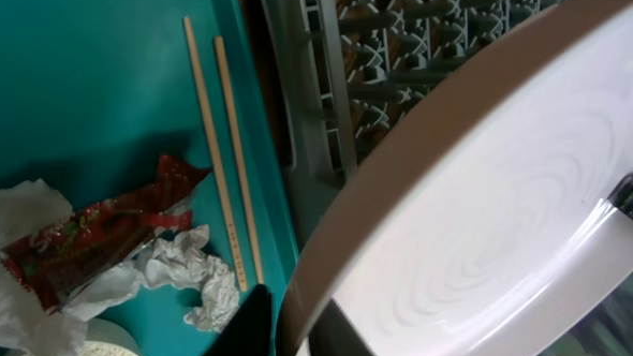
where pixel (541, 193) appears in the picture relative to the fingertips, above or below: above
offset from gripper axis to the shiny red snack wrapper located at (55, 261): left by 146 mm, down by 69 mm
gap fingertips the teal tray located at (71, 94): 221 mm
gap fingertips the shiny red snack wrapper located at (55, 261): 190 mm
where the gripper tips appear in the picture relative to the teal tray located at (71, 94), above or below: below
